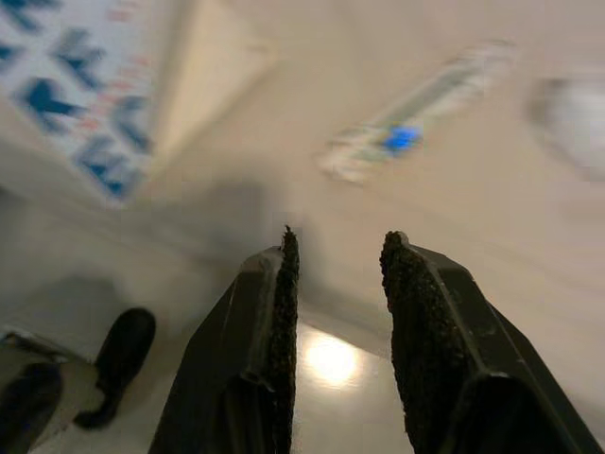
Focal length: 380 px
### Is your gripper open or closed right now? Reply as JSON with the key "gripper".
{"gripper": "open"}

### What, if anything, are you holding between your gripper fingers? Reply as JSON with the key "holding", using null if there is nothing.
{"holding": null}

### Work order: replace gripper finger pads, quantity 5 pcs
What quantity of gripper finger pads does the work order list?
The work order lists 5 pcs of gripper finger pads.

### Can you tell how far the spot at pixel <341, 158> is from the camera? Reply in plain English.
In this image, the depth of the spot at pixel <341, 158> is roughly 22.9 cm.

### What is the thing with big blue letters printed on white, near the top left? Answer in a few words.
A box or package with blue lettering

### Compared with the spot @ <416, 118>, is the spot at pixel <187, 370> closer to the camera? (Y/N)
Y

